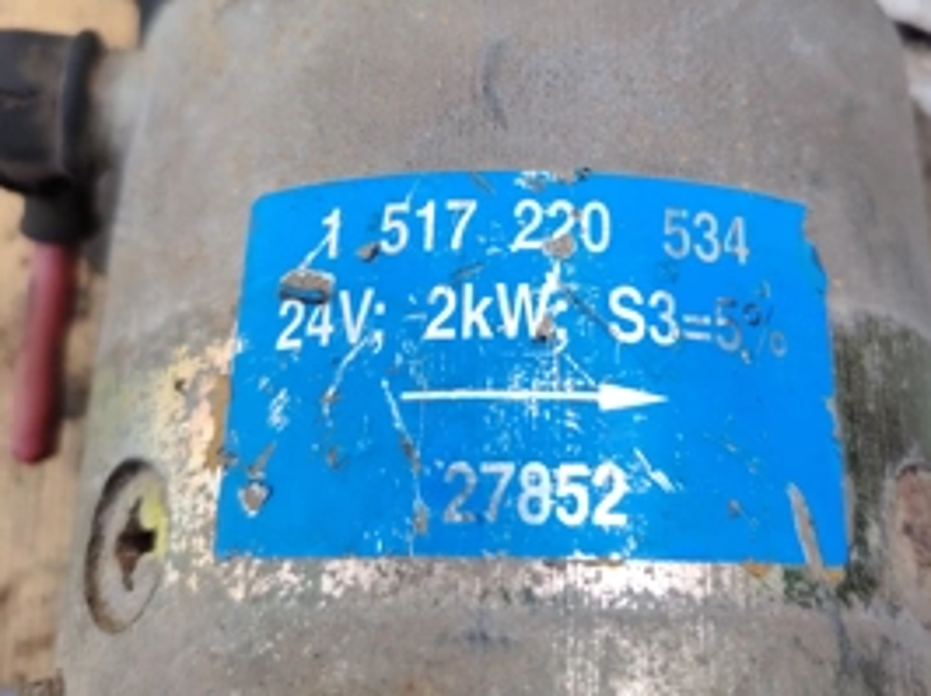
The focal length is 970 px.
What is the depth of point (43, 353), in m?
0.139
